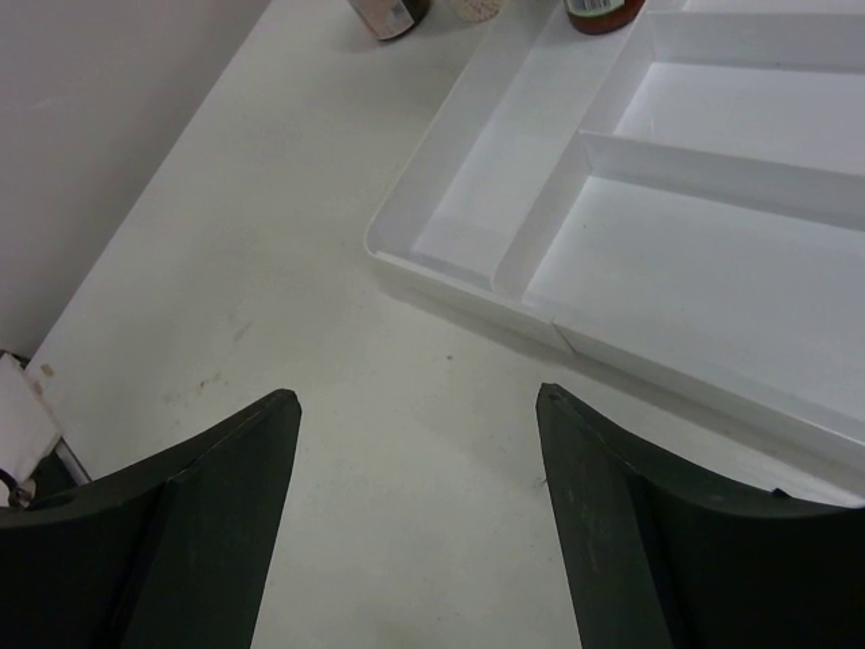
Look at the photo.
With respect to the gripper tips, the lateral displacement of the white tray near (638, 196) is 11.4 centimeters to the right.
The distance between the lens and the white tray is 28.2 centimeters.
